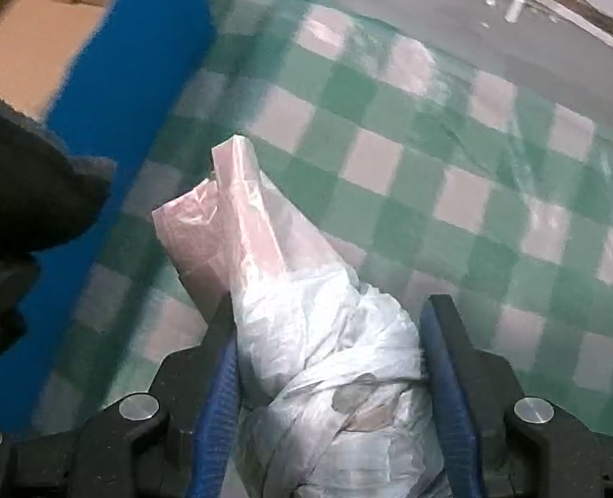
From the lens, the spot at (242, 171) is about 11.5 cm away.
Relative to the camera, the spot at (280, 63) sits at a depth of 31.5 cm.
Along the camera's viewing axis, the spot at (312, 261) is 11.2 cm out.
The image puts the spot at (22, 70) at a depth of 33.9 cm.
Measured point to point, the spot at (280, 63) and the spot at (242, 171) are 22.2 cm apart.
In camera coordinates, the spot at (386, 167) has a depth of 31.5 cm.
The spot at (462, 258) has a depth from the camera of 30.8 cm.
